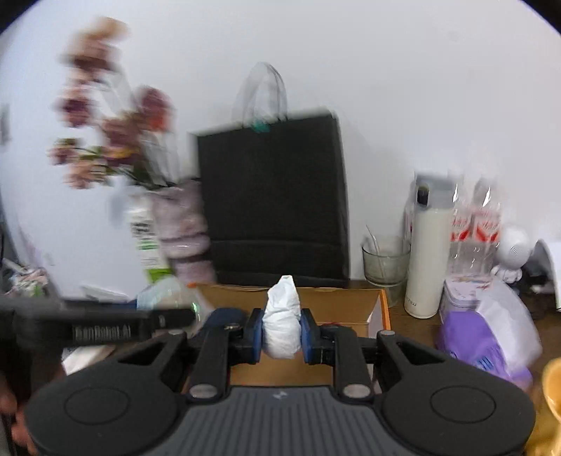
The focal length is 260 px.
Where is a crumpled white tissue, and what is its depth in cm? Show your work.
Location: (282, 324)
Endpoints: (262, 317), (301, 317)
Size in the image = 301 − 262 = 39 px
Actual size ≈ 1.9 cm
Distance from the camera = focal length × actual size / size in the image = 260 × 1.9 / 39 = 12.7 cm
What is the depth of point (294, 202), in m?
0.393
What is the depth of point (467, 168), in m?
0.365
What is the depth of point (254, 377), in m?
0.326
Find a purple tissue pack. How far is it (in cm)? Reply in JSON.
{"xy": [480, 337], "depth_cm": 23.0}
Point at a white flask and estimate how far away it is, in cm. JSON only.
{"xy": [426, 259], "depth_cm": 34.1}
